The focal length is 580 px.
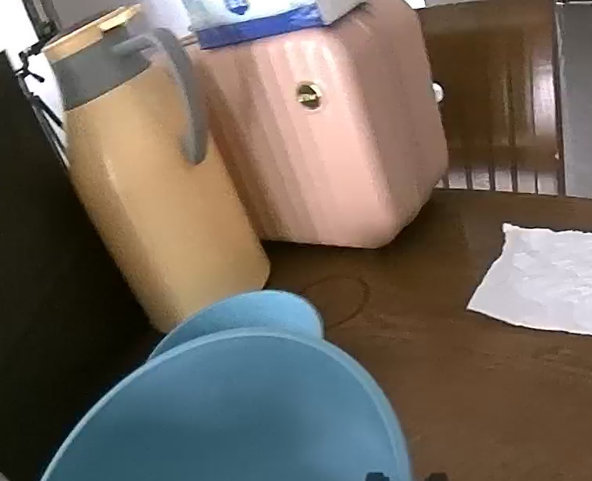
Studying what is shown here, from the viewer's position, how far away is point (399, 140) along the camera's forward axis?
535mm

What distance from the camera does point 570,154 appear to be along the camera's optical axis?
2220 millimetres

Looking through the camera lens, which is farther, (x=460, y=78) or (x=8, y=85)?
(x=460, y=78)

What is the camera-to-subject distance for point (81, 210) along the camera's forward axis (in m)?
0.551

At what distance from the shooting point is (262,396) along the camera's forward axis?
0.195 meters

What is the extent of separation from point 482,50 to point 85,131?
0.487 m

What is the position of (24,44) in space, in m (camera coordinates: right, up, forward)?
(-1.333, 0.991, 2.517)

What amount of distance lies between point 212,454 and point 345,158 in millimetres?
361

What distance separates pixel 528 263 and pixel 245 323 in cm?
25.5

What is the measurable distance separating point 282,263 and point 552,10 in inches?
17.64

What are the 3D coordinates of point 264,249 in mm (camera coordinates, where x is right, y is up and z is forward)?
(-36, -10, 674)

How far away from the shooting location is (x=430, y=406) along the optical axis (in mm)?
406

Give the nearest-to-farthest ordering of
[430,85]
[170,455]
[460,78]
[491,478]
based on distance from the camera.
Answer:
[170,455] → [491,478] → [430,85] → [460,78]

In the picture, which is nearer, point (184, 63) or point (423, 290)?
point (184, 63)

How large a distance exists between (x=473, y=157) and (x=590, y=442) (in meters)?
0.497

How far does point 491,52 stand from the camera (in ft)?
2.271

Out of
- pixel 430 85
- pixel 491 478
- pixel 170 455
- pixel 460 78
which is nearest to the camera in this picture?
pixel 170 455

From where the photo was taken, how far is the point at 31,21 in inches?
99.69

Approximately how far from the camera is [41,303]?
48.3cm

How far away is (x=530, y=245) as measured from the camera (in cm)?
51.3

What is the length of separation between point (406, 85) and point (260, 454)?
42.3 cm

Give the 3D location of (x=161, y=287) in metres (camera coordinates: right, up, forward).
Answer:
(-0.132, -0.042, 0.561)

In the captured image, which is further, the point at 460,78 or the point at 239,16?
the point at 460,78
